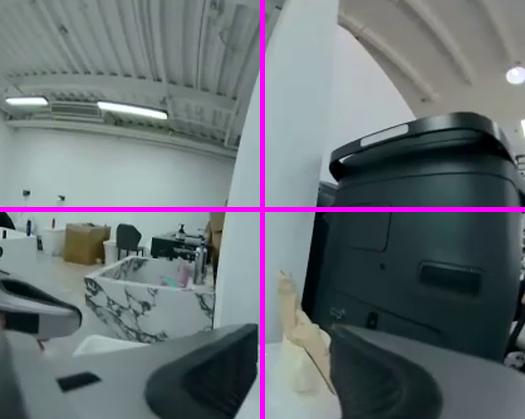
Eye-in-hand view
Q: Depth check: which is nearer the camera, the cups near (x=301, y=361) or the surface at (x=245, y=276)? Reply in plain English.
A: It looks like the cups near (x=301, y=361) is nearer.
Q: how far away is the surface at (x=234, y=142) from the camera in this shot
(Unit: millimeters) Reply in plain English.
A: The surface at (x=234, y=142) sits about 3707 millimeters away.
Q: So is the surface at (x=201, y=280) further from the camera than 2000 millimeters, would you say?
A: No
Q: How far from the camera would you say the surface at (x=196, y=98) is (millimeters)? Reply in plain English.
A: Somewhere near 2617 millimeters.
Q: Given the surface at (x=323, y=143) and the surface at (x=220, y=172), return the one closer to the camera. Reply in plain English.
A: The nearer one is the surface at (x=323, y=143).
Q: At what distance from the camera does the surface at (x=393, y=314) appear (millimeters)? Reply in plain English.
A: It's 305 millimeters away.
